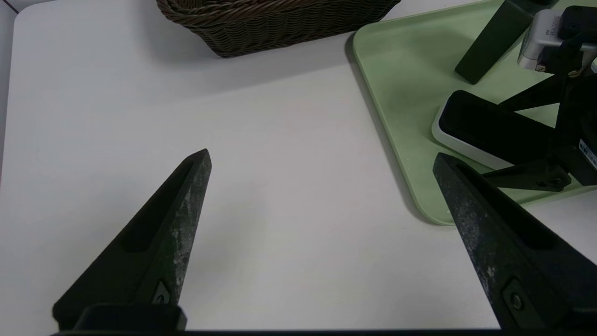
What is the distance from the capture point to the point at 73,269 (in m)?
0.296

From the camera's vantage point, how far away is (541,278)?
0.068 metres

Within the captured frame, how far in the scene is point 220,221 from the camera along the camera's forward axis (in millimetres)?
311

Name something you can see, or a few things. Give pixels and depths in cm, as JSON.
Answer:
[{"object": "dark bottle", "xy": [490, 44], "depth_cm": 31.4}]

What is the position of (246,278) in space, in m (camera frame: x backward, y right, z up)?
(-0.292, -0.050, -0.105)

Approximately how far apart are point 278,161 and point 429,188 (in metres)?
0.165

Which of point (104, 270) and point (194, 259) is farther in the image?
point (194, 259)

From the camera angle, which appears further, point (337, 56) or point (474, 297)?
point (337, 56)

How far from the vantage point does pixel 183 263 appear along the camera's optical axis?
9.4 cm

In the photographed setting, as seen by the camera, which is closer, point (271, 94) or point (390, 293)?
point (390, 293)

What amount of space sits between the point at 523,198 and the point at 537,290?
0.305 m

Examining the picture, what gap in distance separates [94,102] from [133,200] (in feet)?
0.469

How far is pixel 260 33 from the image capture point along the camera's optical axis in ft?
1.139

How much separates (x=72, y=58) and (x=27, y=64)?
0.055 metres

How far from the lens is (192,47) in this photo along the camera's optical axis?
1.289 feet

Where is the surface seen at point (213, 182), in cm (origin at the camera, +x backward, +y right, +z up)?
(-32.7, -9.2, -1.3)

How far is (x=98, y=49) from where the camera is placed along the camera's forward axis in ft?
1.291

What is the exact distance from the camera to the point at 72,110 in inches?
14.21
